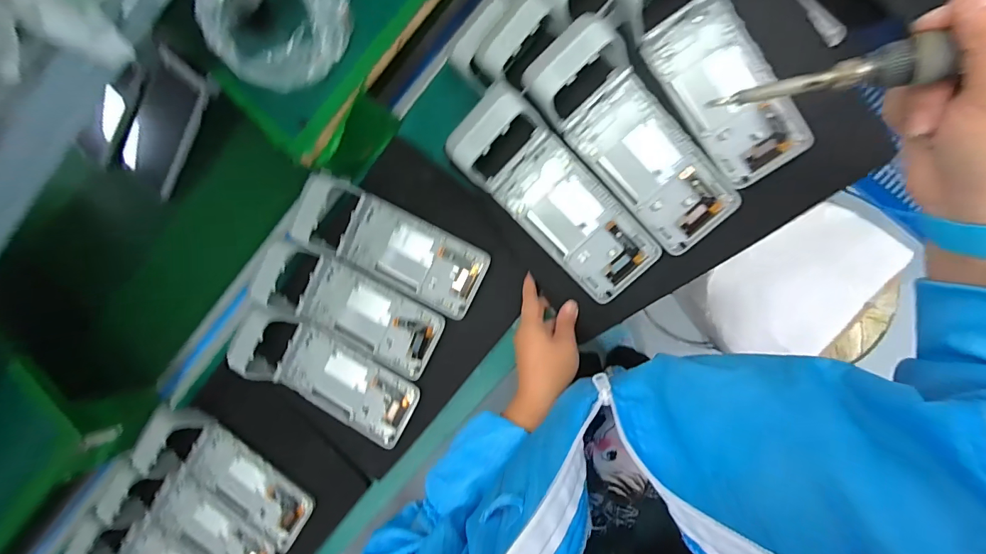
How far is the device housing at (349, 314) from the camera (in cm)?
47.2
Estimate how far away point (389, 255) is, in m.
0.433
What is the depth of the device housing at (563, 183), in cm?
40.5
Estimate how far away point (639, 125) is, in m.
0.368
